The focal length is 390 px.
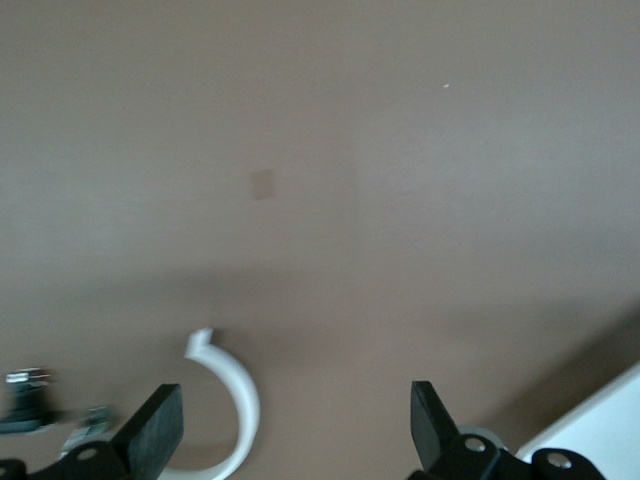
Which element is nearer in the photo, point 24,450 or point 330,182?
point 330,182

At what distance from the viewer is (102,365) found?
0.425 meters

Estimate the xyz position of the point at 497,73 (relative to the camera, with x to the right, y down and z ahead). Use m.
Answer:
(0.179, -0.175, 0.394)

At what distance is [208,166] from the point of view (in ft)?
1.335

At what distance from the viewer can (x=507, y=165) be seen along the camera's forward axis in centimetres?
40.1

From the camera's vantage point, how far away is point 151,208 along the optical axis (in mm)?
411

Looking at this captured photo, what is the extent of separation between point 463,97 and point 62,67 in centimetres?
41.9

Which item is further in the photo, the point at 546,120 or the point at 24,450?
the point at 24,450

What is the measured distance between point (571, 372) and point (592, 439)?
2.79 inches

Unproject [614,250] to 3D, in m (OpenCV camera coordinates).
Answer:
(0.307, 0.006, 0.404)

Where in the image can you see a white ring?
(238, 400)

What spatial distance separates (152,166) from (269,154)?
12.5 centimetres

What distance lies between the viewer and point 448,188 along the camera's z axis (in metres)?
0.404

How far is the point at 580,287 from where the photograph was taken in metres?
0.408

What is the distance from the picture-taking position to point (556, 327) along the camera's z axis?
1.350 ft

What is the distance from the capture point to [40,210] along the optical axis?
1.357ft

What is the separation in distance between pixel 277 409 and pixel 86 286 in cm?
24.8
